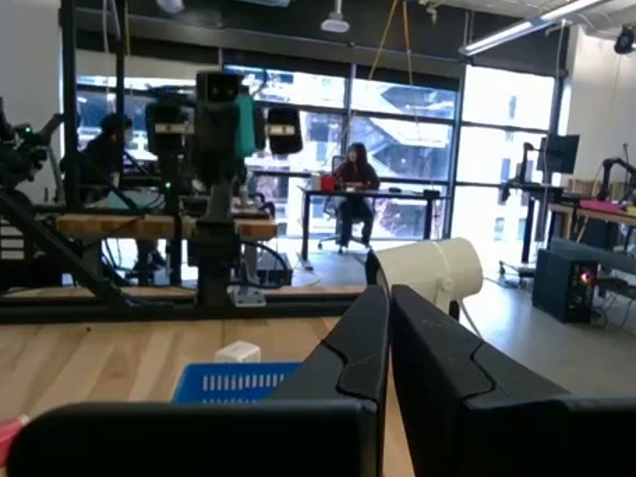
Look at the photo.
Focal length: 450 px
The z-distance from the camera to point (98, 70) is 3.66 m.
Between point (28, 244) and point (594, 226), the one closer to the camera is point (28, 244).
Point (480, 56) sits 4.40 m from the camera.
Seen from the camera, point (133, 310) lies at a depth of 0.73 m.
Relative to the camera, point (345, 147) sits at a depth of 4.43 m.
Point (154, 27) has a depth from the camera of 3.92 m.
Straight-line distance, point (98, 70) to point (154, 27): 0.63 m.
